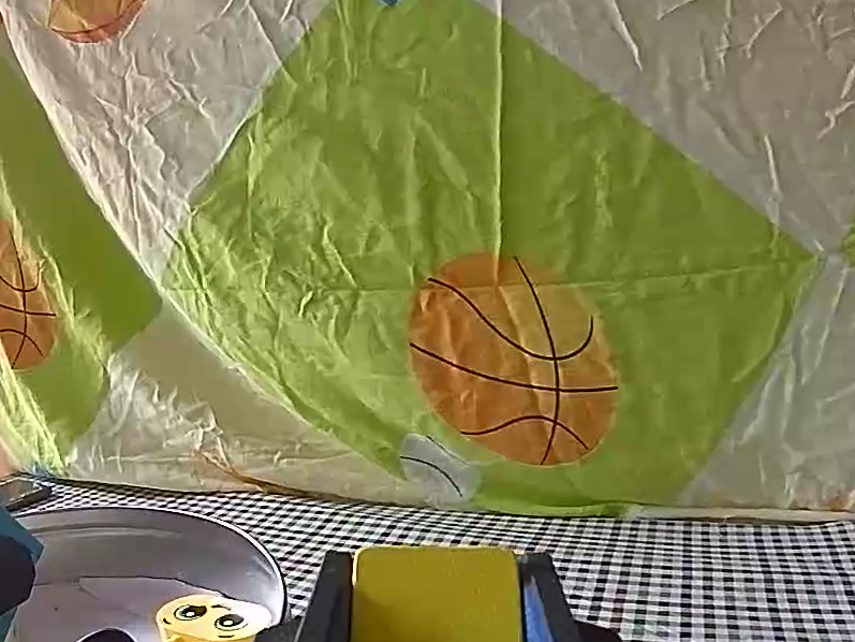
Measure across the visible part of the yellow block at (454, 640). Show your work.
Physical span ~ 2.8 cm
Endpoints: (350, 640), (521, 640)
Apparent span = 521 - 350 = 171 px
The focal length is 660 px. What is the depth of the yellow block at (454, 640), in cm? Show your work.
Depth = focal length * physical span / apparent span = 660 * 2.8 / 171 = 10.8 cm
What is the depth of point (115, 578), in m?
0.374
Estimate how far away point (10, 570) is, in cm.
14.4
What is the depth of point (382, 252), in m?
0.490
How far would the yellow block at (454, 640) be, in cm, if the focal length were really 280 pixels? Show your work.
Depth = focal length * physical span / apparent span = 280 * 2.8 / 171 = 4.6 cm
